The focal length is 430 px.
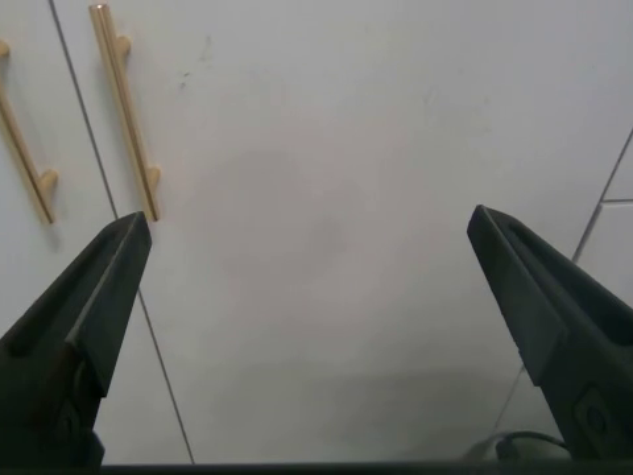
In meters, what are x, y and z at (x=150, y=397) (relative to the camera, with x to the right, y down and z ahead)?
(-0.187, 0.180, 0.466)

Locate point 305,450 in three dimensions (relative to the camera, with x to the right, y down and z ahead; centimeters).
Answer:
(-1.7, 28.7, 57.5)

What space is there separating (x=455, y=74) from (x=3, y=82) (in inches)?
11.06

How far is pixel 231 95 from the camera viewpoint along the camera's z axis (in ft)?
0.885

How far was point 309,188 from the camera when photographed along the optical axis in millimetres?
319

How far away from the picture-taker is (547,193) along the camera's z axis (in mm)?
348

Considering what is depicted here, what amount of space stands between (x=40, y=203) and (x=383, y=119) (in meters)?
0.248

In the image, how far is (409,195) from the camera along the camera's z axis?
0.334 metres

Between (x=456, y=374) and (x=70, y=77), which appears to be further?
(x=456, y=374)

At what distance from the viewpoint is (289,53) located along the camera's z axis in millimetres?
259

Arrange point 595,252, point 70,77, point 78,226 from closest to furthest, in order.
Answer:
point 70,77
point 78,226
point 595,252

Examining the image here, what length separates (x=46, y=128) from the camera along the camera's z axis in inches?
10.52

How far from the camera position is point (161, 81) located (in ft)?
0.850

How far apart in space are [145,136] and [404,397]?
16.01 inches

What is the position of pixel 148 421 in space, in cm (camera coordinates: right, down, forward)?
(-20.2, 22.1, 49.6)

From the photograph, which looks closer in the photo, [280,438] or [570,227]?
[570,227]

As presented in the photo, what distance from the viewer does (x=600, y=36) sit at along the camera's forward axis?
0.279 meters

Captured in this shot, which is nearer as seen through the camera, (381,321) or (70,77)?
(70,77)

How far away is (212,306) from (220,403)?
0.531ft

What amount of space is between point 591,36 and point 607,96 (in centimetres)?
4.7

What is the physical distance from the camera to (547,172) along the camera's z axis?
0.336m

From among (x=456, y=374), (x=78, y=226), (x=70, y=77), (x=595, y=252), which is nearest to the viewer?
(x=70, y=77)

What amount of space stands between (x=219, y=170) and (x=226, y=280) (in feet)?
0.352
